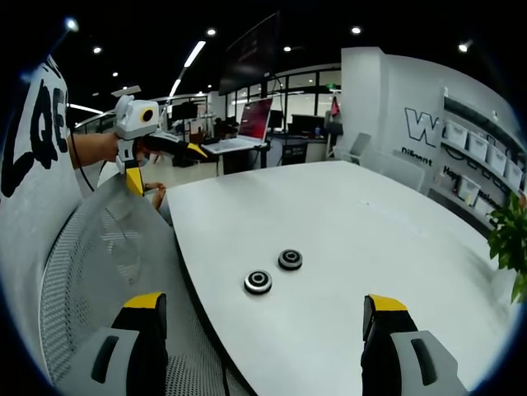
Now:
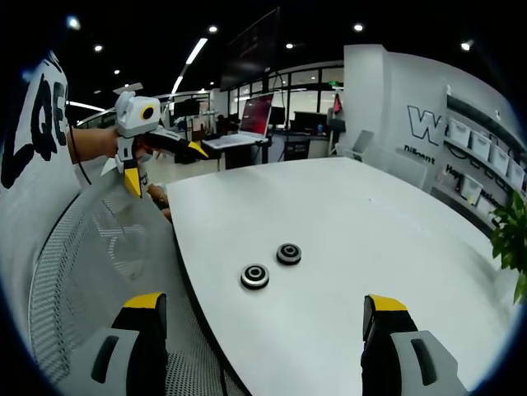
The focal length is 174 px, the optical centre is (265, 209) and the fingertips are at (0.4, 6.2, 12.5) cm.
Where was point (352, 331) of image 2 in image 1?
[351, 334]
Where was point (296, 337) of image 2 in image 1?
[299, 340]
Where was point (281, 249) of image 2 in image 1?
[282, 255]
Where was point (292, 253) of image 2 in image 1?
[294, 259]
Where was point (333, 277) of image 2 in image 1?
[333, 281]
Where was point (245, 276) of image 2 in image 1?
[249, 282]
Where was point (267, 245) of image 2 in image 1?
[268, 251]
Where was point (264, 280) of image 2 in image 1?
[267, 285]
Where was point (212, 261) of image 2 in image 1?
[215, 267]
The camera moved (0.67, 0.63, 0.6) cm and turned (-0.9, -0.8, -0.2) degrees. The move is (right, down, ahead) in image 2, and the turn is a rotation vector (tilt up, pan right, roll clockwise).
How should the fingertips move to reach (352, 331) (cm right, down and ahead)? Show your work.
Same point in image 1: (351, 334)
Lens distortion: too large to triangulate
Depth: about 17.6 cm
Right of the camera: about 12.0 cm
Down from the camera: about 16.9 cm
Offset = (right, down, depth) - fingertips = (12.0, 16.9, 17.6) - (0.4, 6.2, 12.5) = (11.6, 10.7, 5.1) cm
Would the fingertips close on that exact spot? no
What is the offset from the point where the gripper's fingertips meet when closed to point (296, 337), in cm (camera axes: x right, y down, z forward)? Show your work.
Same point in image 1: (299, 340)
Lens distortion: too large to triangulate
Depth: about 17.6 cm
Right of the camera: about 4.0 cm
Down from the camera: about 16.3 cm
Offset = (right, down, depth) - fingertips = (4.0, 16.3, 17.6) - (0.4, 6.2, 12.5) = (3.6, 10.1, 5.1) cm
Would the fingertips close on that exact spot? no
